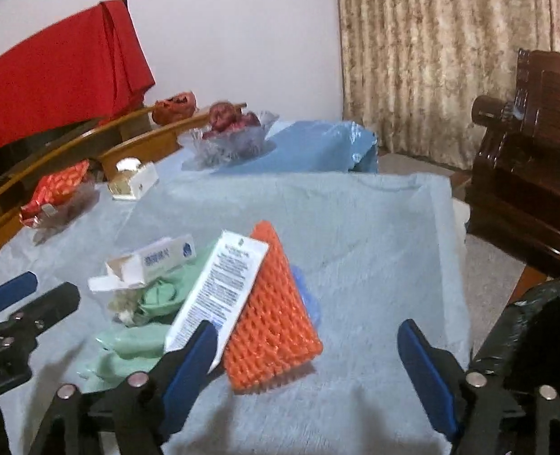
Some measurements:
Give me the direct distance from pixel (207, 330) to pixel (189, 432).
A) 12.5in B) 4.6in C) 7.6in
B
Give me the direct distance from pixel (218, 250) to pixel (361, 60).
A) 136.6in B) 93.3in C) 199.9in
B
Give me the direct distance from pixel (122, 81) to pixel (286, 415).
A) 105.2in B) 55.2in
B
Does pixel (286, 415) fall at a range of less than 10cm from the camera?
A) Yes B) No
B
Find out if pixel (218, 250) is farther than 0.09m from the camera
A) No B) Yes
B
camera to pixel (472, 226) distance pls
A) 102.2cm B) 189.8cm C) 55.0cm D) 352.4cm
A
